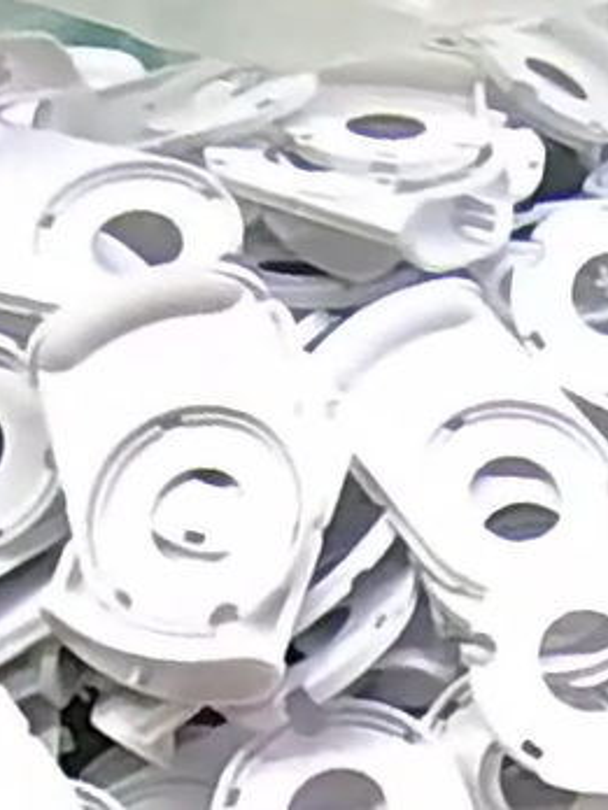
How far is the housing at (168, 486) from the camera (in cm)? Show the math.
Edge pixels: (191, 264), (191, 705)
True size ≈ 10.2 cm
Size in pixels = 705 − 264 = 441 px
Focal length ≈ 1480 px
Depth = focal length × true size ÷ size in pixels = 1480 × 10.2 ÷ 441 = 34.2 cm
